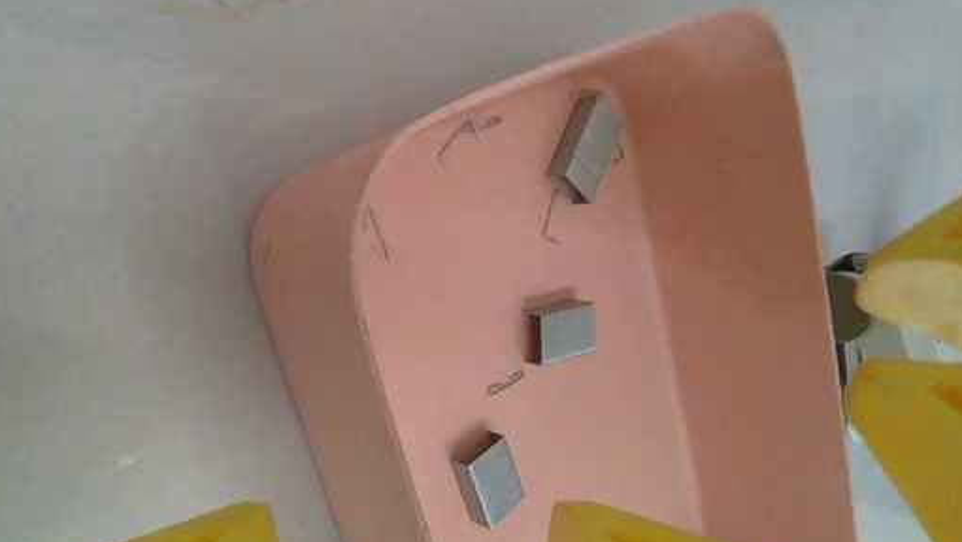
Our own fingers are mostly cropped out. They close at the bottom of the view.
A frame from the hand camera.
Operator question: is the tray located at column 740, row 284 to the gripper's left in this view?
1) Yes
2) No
2) No
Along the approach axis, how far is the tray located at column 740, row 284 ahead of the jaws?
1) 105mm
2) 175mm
1) 105mm
